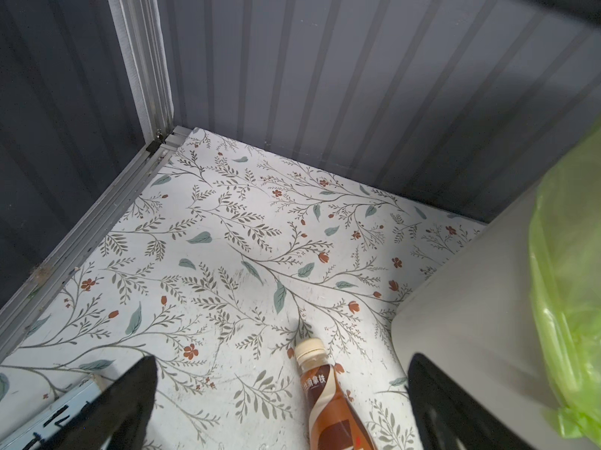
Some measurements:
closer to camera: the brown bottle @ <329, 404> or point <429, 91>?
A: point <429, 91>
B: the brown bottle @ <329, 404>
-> B: the brown bottle @ <329, 404>
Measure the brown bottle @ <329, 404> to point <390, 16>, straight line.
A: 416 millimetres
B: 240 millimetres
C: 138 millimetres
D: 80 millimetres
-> A: 416 millimetres
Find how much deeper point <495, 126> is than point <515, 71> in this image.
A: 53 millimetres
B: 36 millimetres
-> A: 53 millimetres
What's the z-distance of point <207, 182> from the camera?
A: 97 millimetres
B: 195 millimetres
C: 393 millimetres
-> C: 393 millimetres
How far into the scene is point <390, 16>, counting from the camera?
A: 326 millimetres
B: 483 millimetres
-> A: 326 millimetres
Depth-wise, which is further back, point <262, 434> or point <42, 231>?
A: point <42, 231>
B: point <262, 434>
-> A: point <42, 231>
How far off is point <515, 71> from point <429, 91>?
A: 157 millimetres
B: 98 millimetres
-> B: 98 millimetres
